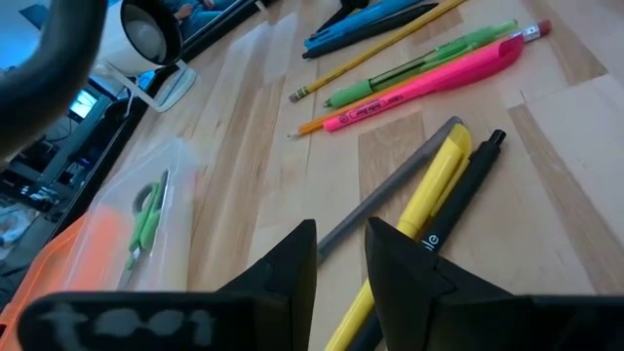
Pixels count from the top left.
[request] If I pad the canvas so the yellow pen at pixel [428, 185] ends up centred, which side needs no padding, left or right?
[reply] left
[request] Sliding a ruler held flat across the picture from its top edge downward, which of the yellow pen at pixel [428, 185] or the pink pen at pixel [428, 83] does the ruler reach first?
[reply] the pink pen
[request] Which side of the yellow pencil at pixel [370, 49], right or left as the camera sees it, would you poke so that it slides closer to the black pen at pixel [468, 190]?
[reply] left
[request] If something moved straight from the lens to each object at the same pace, which trip, to the yellow pencil at pixel [370, 49] or the black pen at pixel [468, 190], would be slower?
[reply] the yellow pencil
[request] Measuring the gap starting at the pink pen at pixel [428, 83] and ending at the gripper, which direction would the ruler point, from the camera's view, left or right?
[reply] left
